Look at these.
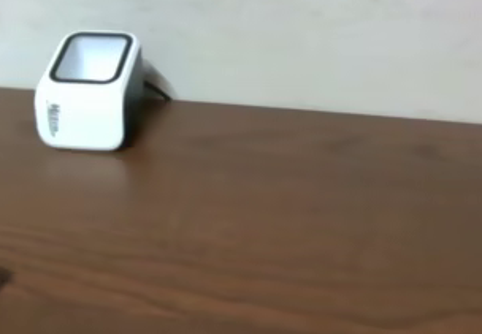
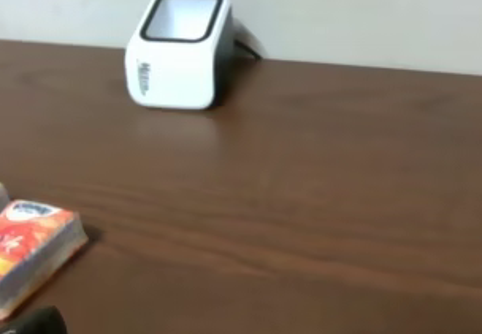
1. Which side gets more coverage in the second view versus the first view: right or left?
Left.
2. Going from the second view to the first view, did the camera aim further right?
Yes.
